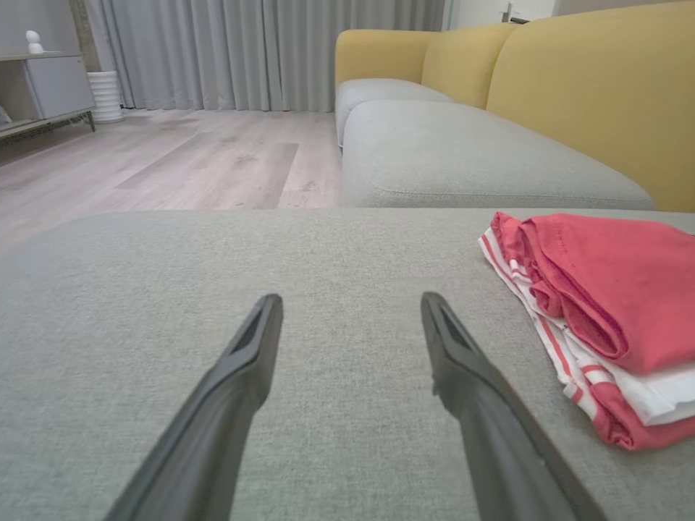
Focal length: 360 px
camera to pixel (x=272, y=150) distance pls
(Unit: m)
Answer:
2.14 metres
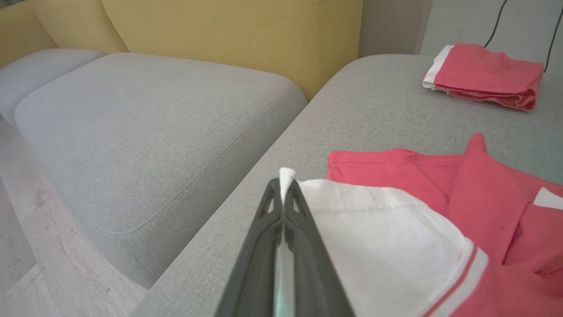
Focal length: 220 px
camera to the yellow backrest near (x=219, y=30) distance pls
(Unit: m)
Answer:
0.66 metres
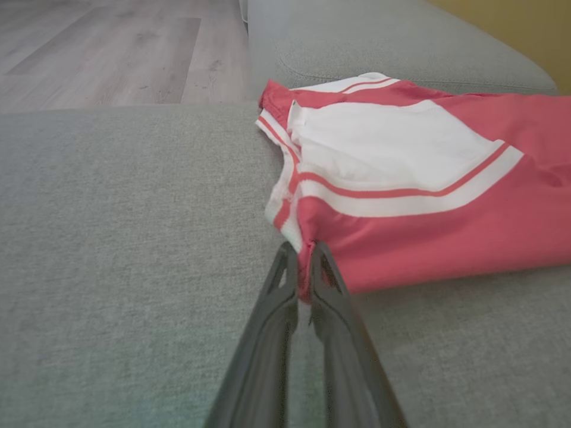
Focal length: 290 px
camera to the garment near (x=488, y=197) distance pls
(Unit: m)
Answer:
0.15 metres
